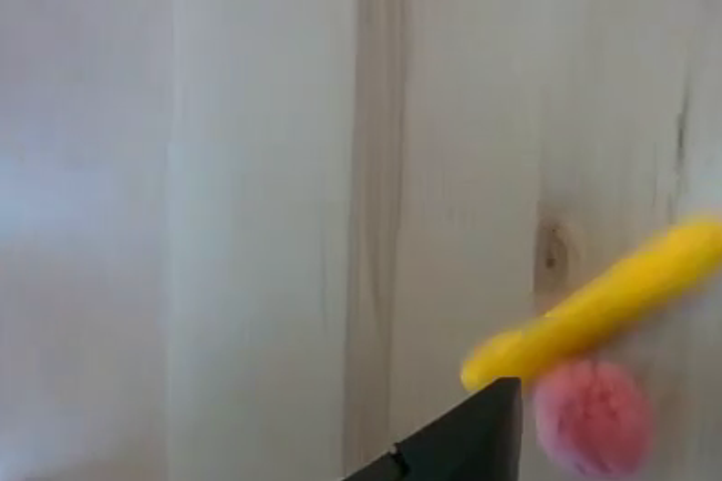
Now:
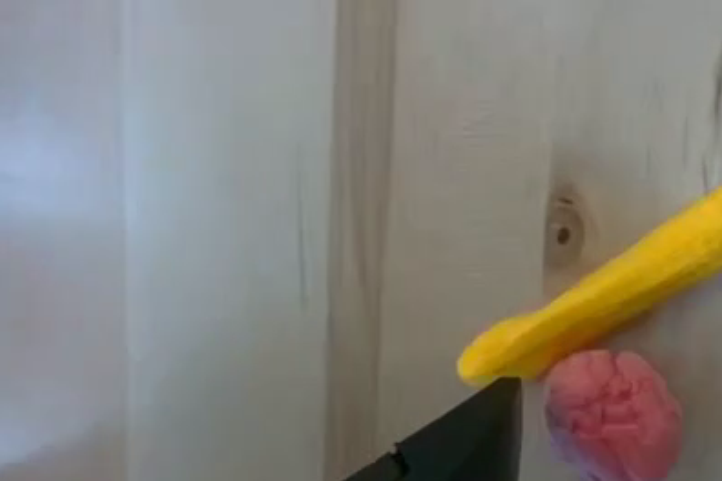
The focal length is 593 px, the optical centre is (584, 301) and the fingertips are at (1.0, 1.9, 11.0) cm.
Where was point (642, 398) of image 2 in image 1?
[618, 399]
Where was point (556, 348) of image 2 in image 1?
[546, 358]
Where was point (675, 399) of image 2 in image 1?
[647, 401]
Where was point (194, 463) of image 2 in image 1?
[223, 465]
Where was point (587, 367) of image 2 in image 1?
[572, 373]
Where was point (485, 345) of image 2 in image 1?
[485, 355]
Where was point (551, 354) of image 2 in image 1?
[541, 363]
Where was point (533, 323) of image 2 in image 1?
[526, 336]
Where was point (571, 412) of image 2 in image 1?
[559, 413]
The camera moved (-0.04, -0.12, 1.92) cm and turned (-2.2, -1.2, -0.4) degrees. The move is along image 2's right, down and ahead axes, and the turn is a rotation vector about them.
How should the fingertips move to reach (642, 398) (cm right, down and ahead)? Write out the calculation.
Match in image 1: (618, 399)
Lens distortion: small
Without the rotation = (618, 399) rotated by (2.2, 1.2, 0.4) degrees = (630, 376)
Disparity in y = 376 - 398 = -22 px
Pixels from centre = 376 - 301 = 75 px
Depth = (focal length × move down - pixels from centre × move ahead) / disparity = (593 × (-0.12) - 75 × 1.92) / (-22) = (-71.16 - 144) / (-22) = -215.16 / (-22) = 9.8 cm
Right of the camera = (x - centre x) × depth / focal length = (642 - 584) × 9.8 / 593 = 1.0 cm
Down from the camera = (y - centre y) × depth / focal length = (398 - 301) × 9.8 / 593 = 1.6 cm
Offset = (right, down, depth) - fingertips = (1.0, 1.6, 9.8) - (1.0, 1.9, 11.0) = (0.0, -0.3, -1.2) cm
Between the fingers? yes
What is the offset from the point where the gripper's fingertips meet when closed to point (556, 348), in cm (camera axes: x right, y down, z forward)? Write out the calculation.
Match in image 1: (546, 358)
Lens distortion: small
Without the rotation = (546, 358) rotated by (2.2, 1.2, 0.4) degrees = (558, 335)
Disparity in y = 335 - 348 = -13 px
Pixels from centre = 335 - 301 = 34 px
Depth = (focal length × move down - pixels from centre × move ahead) / disparity = (593 × (-0.12) - 34 × 1.92) / (-13) = (-71.16 - 65.28) / (-13) = -136.44 / (-13) = 10.5 cm
Right of the camera = (x - centre x) × depth / focal length = (556 - 584) × 10.5 / 593 = -0.5 cm
Down from the camera = (y - centre y) × depth / focal length = (348 - 301) × 10.5 / 593 = 0.8 cm
Offset = (right, down, depth) - fingertips = (-0.5, 0.8, 10.5) - (1.0, 1.9, 11.0) = (-1.5, -1.1, -0.5) cm
Between the fingers? maybe
